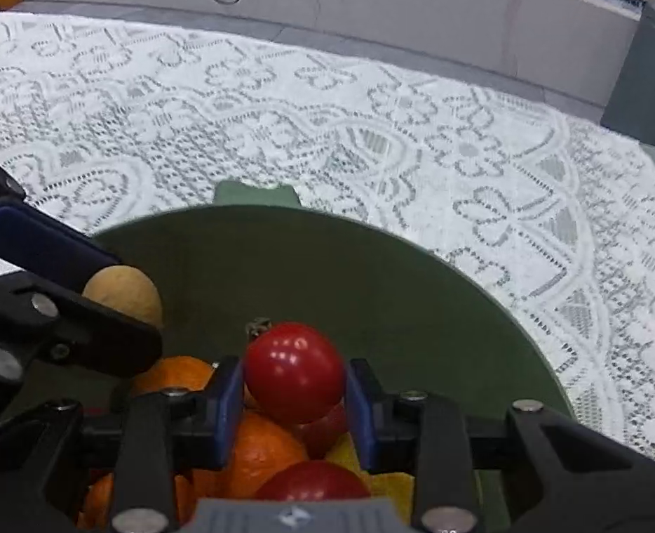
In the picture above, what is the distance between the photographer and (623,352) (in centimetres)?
26.6

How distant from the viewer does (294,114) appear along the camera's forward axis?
0.387 m

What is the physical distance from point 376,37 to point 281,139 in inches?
48.83

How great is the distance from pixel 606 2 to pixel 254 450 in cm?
156.3

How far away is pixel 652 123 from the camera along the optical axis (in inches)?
45.30

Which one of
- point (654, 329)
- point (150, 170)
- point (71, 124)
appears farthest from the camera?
point (71, 124)

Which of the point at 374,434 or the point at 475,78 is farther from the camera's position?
the point at 475,78

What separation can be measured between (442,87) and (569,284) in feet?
0.760

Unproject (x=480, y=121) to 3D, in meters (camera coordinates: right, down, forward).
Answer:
(0.128, -0.119, 0.413)

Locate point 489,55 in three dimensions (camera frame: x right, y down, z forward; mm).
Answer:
(478, -605, 1390)

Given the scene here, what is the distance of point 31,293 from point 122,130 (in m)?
0.281

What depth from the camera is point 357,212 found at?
319 mm

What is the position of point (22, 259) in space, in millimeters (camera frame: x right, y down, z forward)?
(-90, -1, 137)

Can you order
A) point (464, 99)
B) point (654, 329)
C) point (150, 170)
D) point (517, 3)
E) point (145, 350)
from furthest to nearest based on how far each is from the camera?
1. point (517, 3)
2. point (464, 99)
3. point (150, 170)
4. point (654, 329)
5. point (145, 350)

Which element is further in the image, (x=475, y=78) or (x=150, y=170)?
(x=475, y=78)

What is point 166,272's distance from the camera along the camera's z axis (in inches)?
7.53

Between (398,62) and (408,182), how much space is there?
1172 mm

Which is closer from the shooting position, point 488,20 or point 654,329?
point 654,329

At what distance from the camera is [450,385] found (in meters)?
0.186

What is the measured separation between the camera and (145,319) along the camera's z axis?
151mm

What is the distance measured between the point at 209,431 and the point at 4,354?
4.2cm

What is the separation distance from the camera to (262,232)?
0.193m

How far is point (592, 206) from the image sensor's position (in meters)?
0.353
